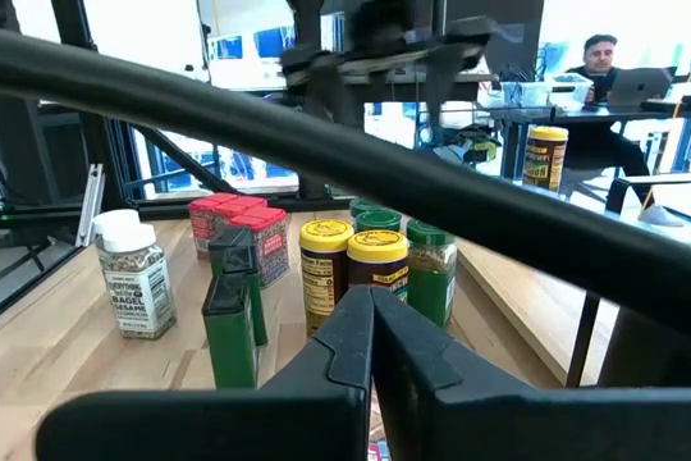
> Working up from the photo's lower edge, would the green-lidded spice jar seen at (225,309) be met later than the yellow-lidded spice jar seen at (325,232)? Return JSON.
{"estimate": "no"}
> For an observer way out past the green-lidded spice jar seen at (225,309) and the yellow-lidded spice jar seen at (325,232), facing the camera, which would be the background object, the yellow-lidded spice jar seen at (325,232) or the green-lidded spice jar seen at (225,309)? Return JSON.
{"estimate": "the green-lidded spice jar"}
